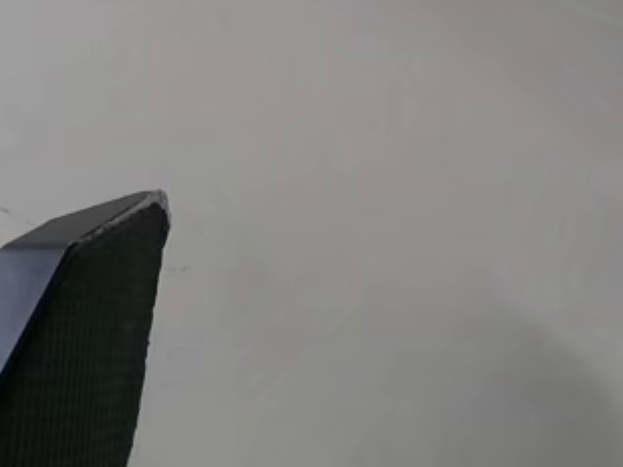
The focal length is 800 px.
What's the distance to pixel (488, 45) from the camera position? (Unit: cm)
About 17.9 cm
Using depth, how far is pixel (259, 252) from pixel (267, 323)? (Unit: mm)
About 14 mm
